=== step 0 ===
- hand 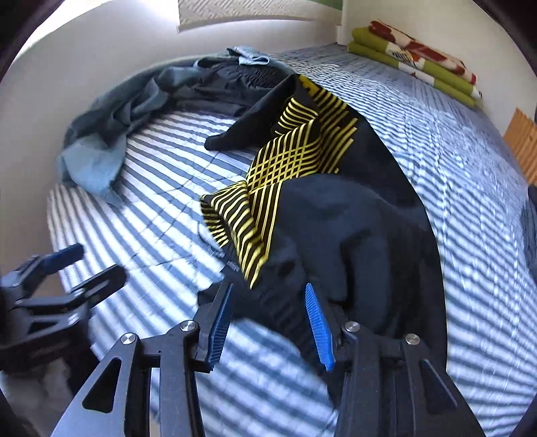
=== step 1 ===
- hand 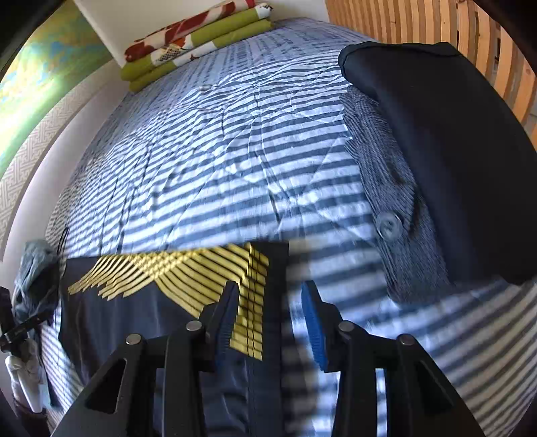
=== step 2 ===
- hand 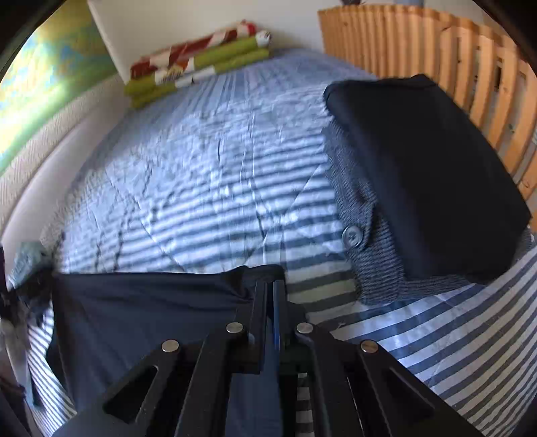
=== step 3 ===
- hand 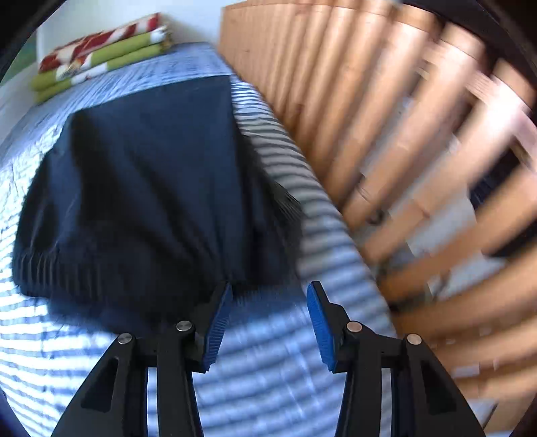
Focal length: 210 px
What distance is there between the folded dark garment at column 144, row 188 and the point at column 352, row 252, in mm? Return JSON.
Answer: {"value_mm": 256}
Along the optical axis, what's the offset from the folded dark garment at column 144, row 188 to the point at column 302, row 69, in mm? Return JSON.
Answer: {"value_mm": 167}
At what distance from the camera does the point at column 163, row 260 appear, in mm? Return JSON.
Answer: {"value_mm": 158}
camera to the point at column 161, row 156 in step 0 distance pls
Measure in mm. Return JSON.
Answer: {"value_mm": 309}
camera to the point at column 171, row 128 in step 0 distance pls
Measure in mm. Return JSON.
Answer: {"value_mm": 361}
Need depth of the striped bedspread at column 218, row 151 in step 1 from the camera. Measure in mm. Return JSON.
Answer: {"value_mm": 239}
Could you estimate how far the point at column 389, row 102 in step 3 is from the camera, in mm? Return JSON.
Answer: {"value_mm": 205}
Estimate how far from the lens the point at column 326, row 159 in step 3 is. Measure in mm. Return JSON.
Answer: {"value_mm": 366}
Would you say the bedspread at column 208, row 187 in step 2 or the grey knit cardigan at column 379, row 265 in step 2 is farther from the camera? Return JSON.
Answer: {"value": "bedspread"}
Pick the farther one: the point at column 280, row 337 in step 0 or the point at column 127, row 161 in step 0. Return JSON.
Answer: {"value": "point at column 127, row 161 in step 0"}
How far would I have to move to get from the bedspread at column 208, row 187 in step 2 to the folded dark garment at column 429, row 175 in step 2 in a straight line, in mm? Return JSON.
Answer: {"value_mm": 254}
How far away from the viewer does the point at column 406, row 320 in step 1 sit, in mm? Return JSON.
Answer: {"value_mm": 112}
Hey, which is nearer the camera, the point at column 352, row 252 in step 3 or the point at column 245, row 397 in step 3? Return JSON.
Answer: {"value": "point at column 245, row 397 in step 3"}
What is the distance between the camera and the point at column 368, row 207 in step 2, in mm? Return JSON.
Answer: {"value_mm": 131}
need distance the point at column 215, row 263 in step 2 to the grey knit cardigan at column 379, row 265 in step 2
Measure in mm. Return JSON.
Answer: {"value_mm": 148}
